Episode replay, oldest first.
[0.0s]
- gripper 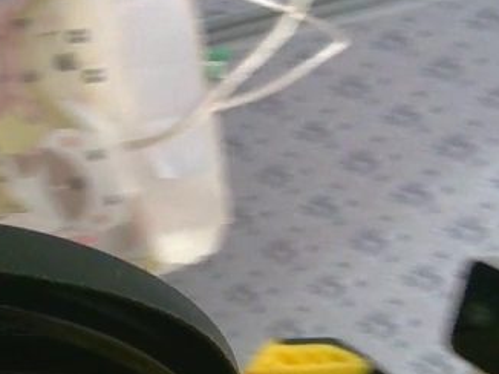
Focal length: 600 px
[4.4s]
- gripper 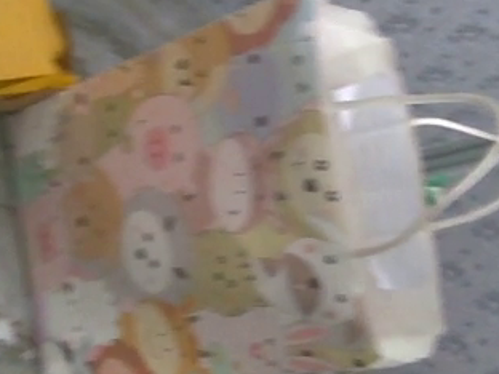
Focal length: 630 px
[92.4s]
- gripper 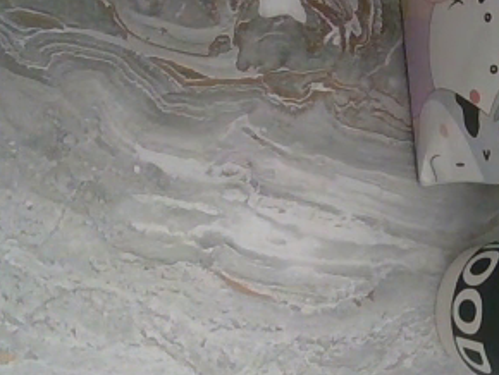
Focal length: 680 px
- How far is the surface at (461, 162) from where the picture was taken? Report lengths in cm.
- 27.4 centimeters.
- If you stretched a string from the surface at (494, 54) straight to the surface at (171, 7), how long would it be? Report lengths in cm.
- roughly 11.8 centimeters
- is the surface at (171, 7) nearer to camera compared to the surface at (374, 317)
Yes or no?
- yes
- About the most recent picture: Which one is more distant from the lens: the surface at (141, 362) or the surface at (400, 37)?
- The surface at (400, 37) is further away.
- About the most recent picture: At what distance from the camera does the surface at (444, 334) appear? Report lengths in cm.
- Roughly 29.9 centimeters from the viewpoint.
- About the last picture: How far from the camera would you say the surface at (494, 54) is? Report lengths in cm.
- The depth is 24.4 centimeters.
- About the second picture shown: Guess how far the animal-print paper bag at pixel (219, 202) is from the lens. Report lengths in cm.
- Depth: 35.1 centimeters.
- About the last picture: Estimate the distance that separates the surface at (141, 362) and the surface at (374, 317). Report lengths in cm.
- It comes to 10.5 centimeters.
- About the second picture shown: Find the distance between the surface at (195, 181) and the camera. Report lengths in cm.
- Somewhere near 36.2 centimeters.
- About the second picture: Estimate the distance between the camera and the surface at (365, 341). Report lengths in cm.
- Roughly 31.4 centimeters.
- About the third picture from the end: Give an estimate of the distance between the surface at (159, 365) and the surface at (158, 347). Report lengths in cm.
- I get 0.3 centimeters.
